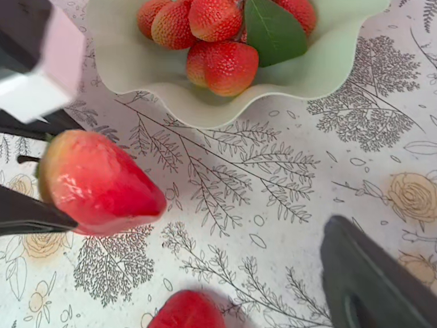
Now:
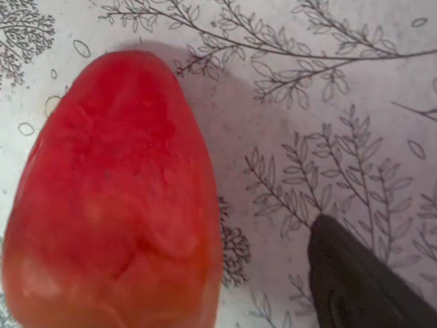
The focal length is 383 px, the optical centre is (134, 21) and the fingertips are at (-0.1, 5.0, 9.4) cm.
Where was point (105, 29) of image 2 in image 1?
[182, 275]
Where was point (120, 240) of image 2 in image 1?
out of view
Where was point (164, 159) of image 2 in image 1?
out of view
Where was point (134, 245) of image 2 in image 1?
out of view
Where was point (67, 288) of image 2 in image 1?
out of view
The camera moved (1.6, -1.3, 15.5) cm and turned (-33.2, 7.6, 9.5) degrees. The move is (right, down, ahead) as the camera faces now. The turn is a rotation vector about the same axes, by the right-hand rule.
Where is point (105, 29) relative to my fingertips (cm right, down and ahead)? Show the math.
Match in image 1: (182, 275)
Lens distortion: small, but non-square pixels can throw off triangulation
Depth ≈ 13.5 cm
Right of the camera = (x − centre x) × depth / focal length = (105 − 134) × 13.5 / 383 = -1.0 cm
Down from the camera = (y − centre y) × depth / focal length = (29 − 21) × 13.5 / 383 = 0.3 cm
From the fingertips = (right, down, depth) − fingertips = (-1.0, 0.3, 13.5) − (-0.1, 5.0, 9.4) = (-0.9, -4.7, 4.1) cm
Between the fingers? no
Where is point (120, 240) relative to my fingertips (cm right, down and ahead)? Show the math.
Match in image 1: out of view, so can't triangulate
Depth ≈ 8.0 cm
Right of the camera ≈ -0.3 cm
Down from the camera ≈ 4.3 cm
From the fingertips = (right, down, depth) − fingertips = (-0.3, 4.3, 8.0) − (-0.1, 5.0, 9.4) = (-0.2, -0.7, -1.4) cm
Between the fingers? maybe
